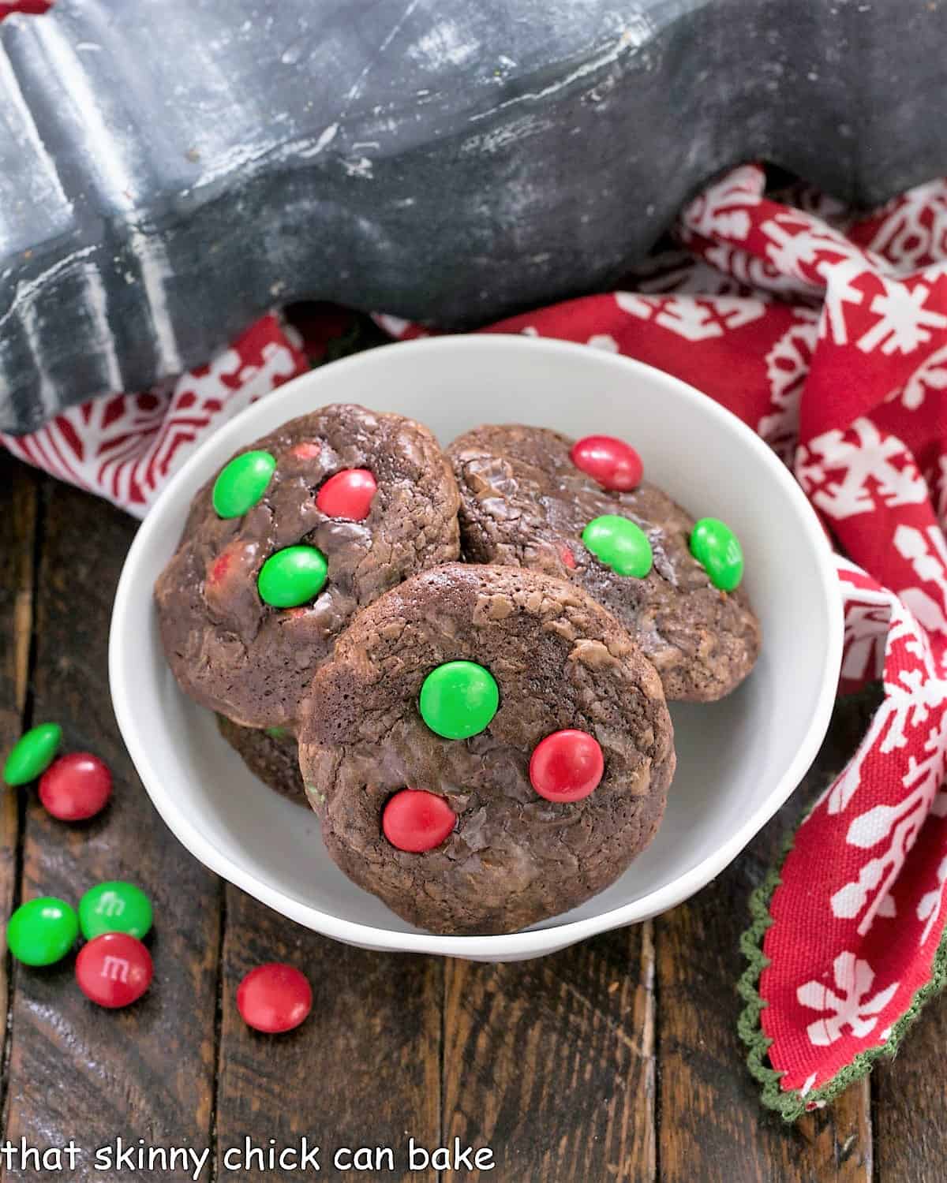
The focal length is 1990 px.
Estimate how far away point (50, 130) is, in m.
0.372
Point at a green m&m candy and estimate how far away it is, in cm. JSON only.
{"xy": [458, 699], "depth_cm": 32.4}
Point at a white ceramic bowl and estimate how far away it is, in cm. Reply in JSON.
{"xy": [707, 738], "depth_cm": 37.4}
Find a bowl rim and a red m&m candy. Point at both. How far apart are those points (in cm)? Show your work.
Bowl rim: pixel (523, 937), depth ≈ 32.5 cm
Red m&m candy: pixel (114, 970), depth ≈ 36.5 cm
Difference in the image plane ≈ 7.5 cm
Depth difference = 36.5 - 32.5 = 4.0 cm
Straight-line distance = √(difference in the image plane² + depth difference²) = √(7.5² + 4.0²) = 8.5 cm
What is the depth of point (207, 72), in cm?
37.8
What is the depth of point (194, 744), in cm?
37.0
